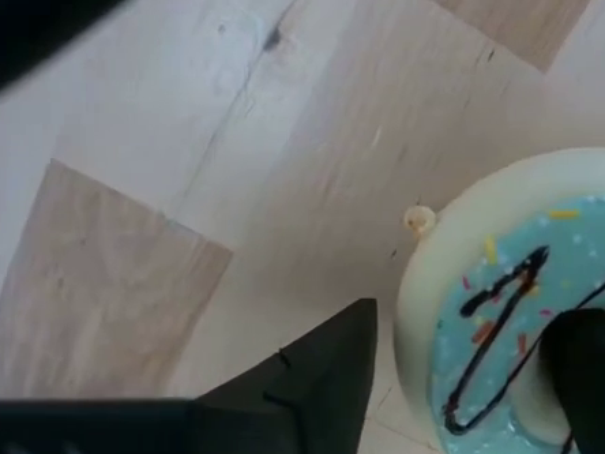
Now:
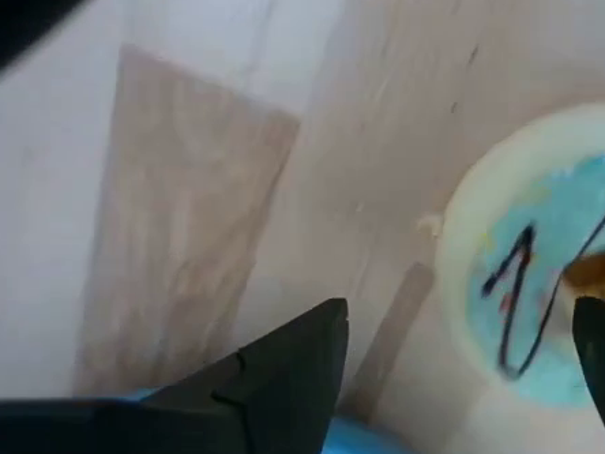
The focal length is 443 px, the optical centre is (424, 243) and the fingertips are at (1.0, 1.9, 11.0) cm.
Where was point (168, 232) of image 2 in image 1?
[68, 353]
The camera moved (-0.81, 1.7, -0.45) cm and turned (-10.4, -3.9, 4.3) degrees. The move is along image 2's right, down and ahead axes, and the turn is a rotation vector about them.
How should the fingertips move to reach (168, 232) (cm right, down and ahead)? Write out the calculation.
In image 1: (68, 353)
Lens distortion: small
With the camera's turn undone = (68, 353) rotated by (10.4, 3.9, -4.3) degrees = (131, 290)
Disparity in y = 290 - 232 = 58 px
Pixels from centre = 290 - 243 = 47 px
Depth = (focal length * move down - pixels from centre * move ahead) / disparity = (443 * 1.7 - 47 * (-0.45)) / 58 = (753.1 - (-21.15)) / 58 = 774.25 / 58 = 13.3 cm
Right of the camera = (x - centre x) * depth / focal length = (168 - 424) * 13.3 / 443 = -7.7 cm
Down from the camera = (y - centre y) * depth / focal length = (232 - 243) * 13.3 / 443 = -0.3 cm
Offset = (right, down, depth) - fingertips = (-7.7, -0.3, 13.3) - (1.0, 1.9, 11.0) = (-8.7, -2.2, 2.3) cm
Would closing now pinch that exact spot? no
